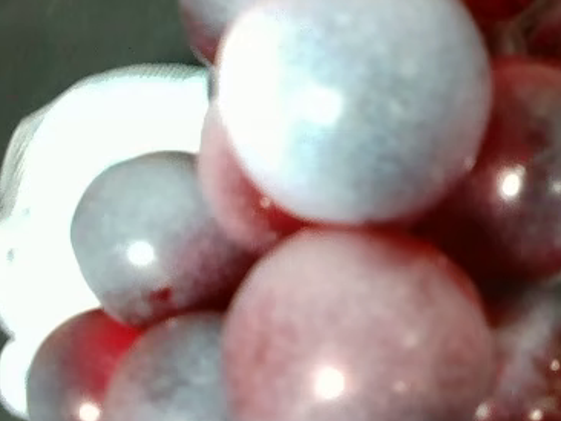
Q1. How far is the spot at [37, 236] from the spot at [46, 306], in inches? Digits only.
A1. 0.8

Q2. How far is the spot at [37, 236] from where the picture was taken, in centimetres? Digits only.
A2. 28.1

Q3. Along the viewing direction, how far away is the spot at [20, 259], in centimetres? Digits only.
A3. 28.3

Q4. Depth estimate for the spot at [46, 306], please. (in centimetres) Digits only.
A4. 27.9

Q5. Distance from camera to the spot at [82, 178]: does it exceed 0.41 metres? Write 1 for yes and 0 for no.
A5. 0

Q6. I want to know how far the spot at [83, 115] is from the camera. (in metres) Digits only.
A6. 0.280

